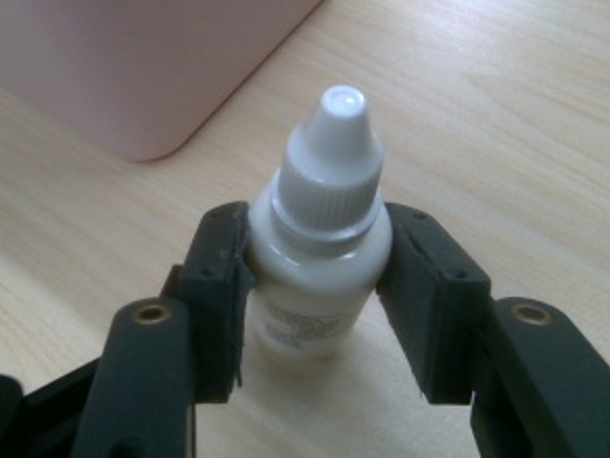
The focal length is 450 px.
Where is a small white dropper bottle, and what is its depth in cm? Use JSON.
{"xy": [320, 239], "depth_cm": 7.7}
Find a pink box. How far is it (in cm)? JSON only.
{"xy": [111, 28], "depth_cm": 12.0}
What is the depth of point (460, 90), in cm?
18.4
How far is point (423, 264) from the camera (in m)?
0.078
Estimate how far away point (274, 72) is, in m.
0.190
